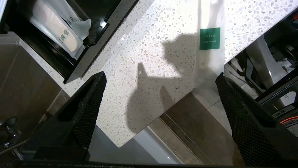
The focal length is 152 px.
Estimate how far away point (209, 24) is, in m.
0.20
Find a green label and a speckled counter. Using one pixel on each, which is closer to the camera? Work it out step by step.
Green label: pixel (209, 39), depth ≈ 20.7 cm
Speckled counter: pixel (144, 58), depth ≈ 25.0 cm
Comparison: 20.7 < 25.0
Closer to the camera: green label
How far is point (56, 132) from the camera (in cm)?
6.6
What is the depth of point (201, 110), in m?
1.02
